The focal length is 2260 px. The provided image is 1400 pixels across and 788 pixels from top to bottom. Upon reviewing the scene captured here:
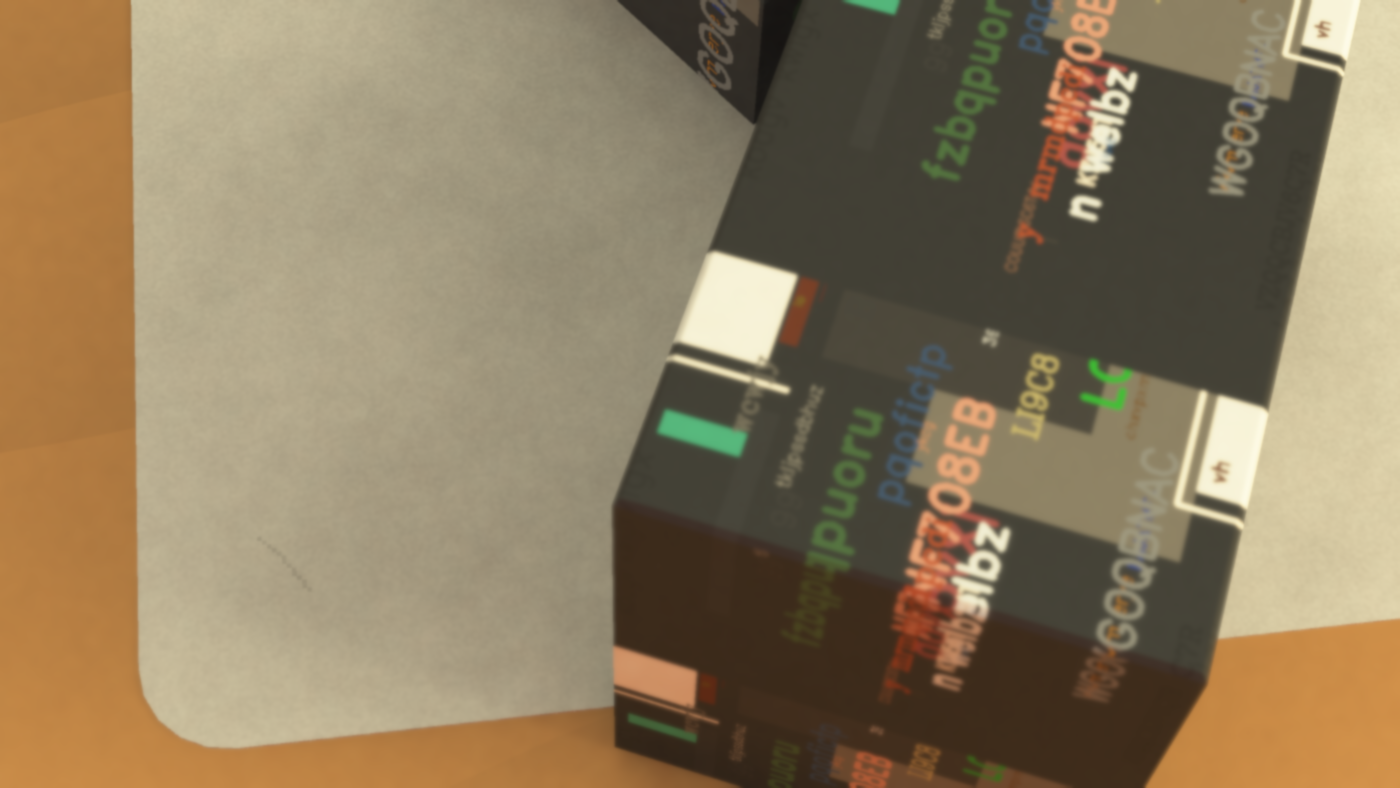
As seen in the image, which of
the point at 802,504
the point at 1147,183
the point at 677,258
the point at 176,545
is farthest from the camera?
the point at 677,258

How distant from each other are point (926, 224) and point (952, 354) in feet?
0.06

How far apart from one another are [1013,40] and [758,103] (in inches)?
3.39

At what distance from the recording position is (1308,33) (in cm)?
27.5

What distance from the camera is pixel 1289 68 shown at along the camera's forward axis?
0.27 metres

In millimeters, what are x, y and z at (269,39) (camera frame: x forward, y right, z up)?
(365, -70, 57)

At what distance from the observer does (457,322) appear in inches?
13.40

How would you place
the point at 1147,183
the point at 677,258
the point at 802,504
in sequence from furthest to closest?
the point at 677,258 > the point at 1147,183 > the point at 802,504

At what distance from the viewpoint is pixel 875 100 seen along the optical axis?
0.27 metres

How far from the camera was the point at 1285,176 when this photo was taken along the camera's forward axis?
265mm

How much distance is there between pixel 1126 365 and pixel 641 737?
0.291ft

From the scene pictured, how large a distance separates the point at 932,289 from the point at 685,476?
0.04 meters

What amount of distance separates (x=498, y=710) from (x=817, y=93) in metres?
0.10

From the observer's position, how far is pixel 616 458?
33.0 centimetres

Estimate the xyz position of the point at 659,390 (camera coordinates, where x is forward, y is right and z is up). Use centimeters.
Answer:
(24.9, -0.4, 0.0)

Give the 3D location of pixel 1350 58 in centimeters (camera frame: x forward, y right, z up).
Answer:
(37.0, 10.6, 5.5)

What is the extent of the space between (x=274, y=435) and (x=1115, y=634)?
0.469 feet

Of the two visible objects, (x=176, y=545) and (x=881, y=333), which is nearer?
(x=881, y=333)

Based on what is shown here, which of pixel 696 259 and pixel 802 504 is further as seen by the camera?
pixel 696 259

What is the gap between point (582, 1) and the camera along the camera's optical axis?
371 millimetres

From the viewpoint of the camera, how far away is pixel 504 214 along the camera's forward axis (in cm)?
35.0

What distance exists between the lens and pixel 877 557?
23.9 centimetres
